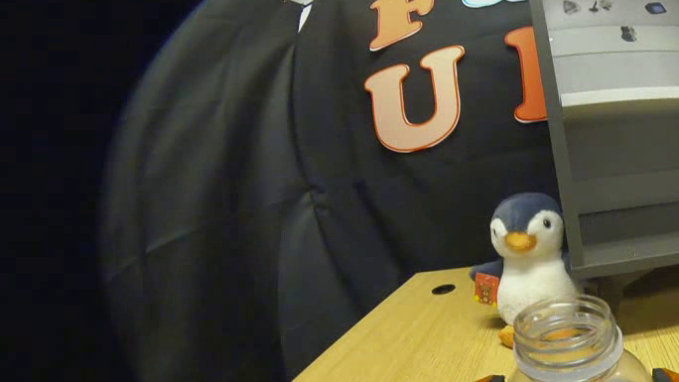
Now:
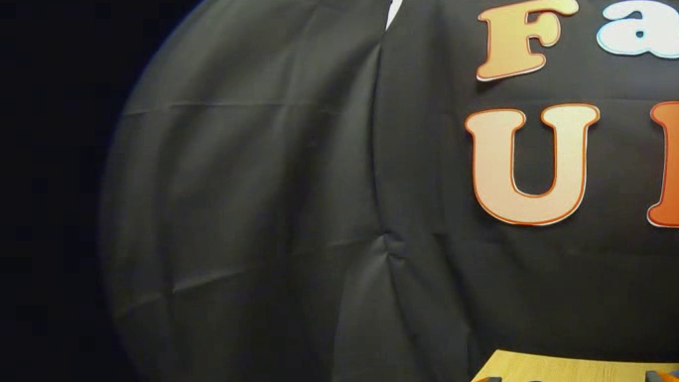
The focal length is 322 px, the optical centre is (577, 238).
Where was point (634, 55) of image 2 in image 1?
[493, 4]
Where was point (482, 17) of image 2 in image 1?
[373, 5]
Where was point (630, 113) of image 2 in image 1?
[490, 44]
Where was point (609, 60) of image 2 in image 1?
[472, 12]
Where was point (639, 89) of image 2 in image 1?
[498, 27]
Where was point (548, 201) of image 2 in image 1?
[433, 125]
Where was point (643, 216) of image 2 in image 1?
[512, 117]
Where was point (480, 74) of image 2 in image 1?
[372, 46]
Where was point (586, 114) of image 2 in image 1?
[453, 52]
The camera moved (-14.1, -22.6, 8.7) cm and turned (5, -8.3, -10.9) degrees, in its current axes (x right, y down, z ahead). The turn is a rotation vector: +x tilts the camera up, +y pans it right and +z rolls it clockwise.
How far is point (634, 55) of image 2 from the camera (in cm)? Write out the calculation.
Match in image 1: (493, 4)
Lens distortion: too large to triangulate
Depth ≈ 64.9 cm
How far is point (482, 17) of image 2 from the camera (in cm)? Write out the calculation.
Match in image 1: (373, 5)
Lens distortion: too large to triangulate
Depth ≈ 66.4 cm
